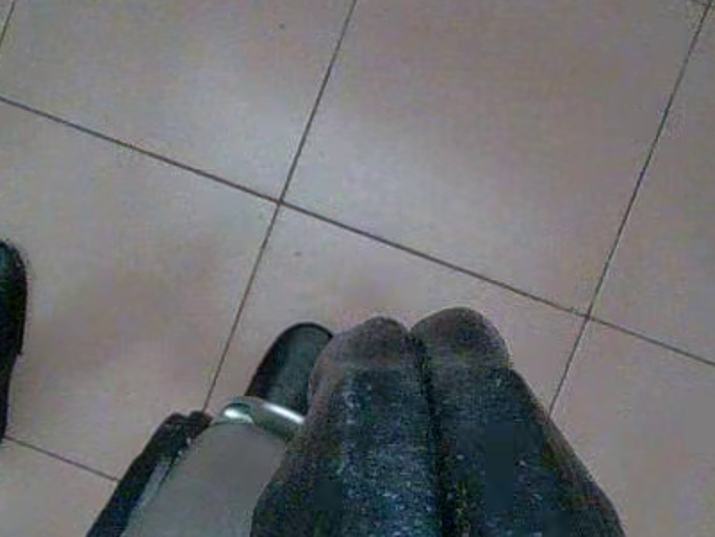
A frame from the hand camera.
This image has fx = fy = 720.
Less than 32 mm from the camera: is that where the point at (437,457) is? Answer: No
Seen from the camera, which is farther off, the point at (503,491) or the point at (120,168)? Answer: The point at (120,168)
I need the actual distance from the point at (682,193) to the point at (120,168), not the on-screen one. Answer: Approx. 514 mm
